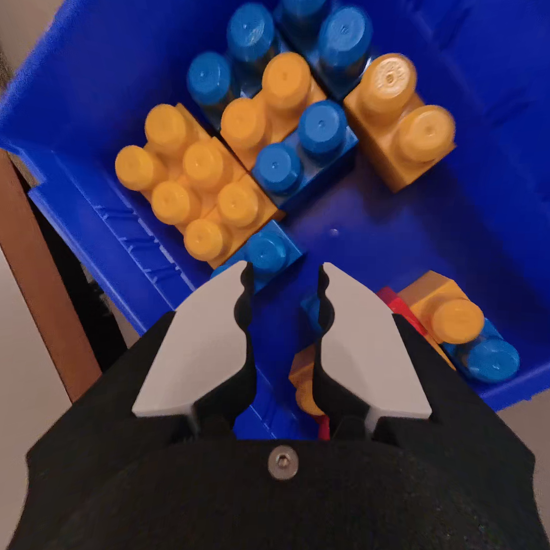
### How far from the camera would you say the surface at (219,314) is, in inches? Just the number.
3.6

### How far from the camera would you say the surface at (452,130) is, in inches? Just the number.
5.0

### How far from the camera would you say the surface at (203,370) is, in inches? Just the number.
2.8

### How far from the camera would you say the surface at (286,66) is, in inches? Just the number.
5.6

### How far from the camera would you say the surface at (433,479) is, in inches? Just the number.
1.7

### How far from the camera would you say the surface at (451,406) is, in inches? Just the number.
2.4

